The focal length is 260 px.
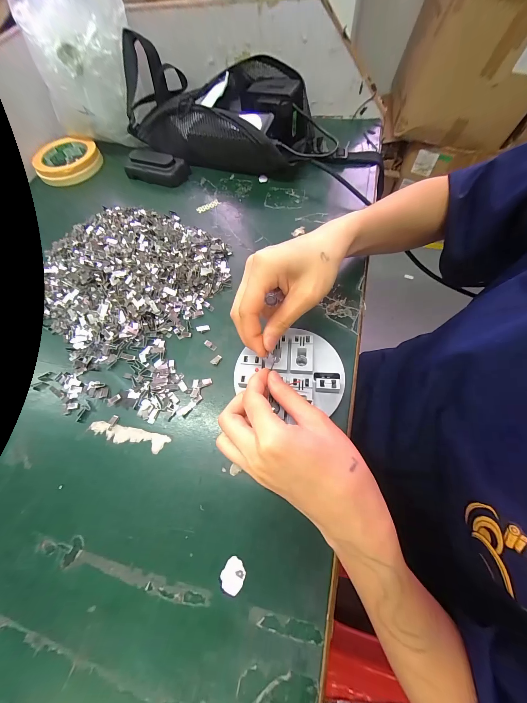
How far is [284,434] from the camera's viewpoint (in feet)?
0.539

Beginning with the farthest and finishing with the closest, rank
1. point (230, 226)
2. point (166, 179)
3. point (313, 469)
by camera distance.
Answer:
point (166, 179) > point (230, 226) > point (313, 469)

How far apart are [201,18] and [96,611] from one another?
2.352 feet

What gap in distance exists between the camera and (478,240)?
0.812 ft

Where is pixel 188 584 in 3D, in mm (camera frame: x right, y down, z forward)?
(-56, 175, 192)

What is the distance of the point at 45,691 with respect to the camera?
0.170m

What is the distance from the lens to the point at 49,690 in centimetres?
17.0

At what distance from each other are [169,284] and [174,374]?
114 millimetres

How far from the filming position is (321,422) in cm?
18.5

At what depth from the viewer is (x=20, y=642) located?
183 millimetres

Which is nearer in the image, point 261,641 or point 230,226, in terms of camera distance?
point 261,641

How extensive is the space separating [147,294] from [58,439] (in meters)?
0.172

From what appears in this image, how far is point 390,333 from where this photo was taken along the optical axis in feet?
3.040

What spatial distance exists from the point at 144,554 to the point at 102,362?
18.6 centimetres

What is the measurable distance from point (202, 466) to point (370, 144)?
52.2 cm

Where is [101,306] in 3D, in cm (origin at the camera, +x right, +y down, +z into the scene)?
(-18.8, -5.2, 29.7)

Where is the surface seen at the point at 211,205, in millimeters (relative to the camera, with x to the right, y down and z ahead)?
(-78, -218, 382)

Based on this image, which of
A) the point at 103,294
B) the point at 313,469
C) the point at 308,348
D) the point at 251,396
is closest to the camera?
the point at 313,469

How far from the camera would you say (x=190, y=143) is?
40.3 centimetres

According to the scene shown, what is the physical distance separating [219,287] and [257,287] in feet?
0.424

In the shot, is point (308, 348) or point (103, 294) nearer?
point (308, 348)

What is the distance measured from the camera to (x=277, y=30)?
14.97 inches
